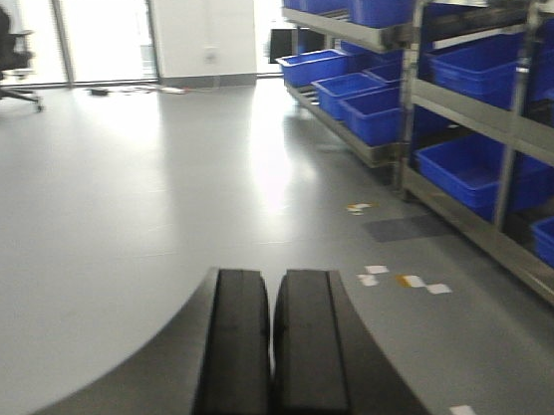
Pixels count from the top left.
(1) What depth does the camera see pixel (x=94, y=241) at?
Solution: About 206.5 centimeters
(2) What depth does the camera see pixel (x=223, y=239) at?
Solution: About 206.6 centimeters
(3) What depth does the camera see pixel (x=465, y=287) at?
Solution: About 170.3 centimeters
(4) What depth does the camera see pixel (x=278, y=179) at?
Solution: About 268.1 centimeters
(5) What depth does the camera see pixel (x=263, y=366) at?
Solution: About 8.8 centimeters
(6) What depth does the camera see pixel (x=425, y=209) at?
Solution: About 210.8 centimeters
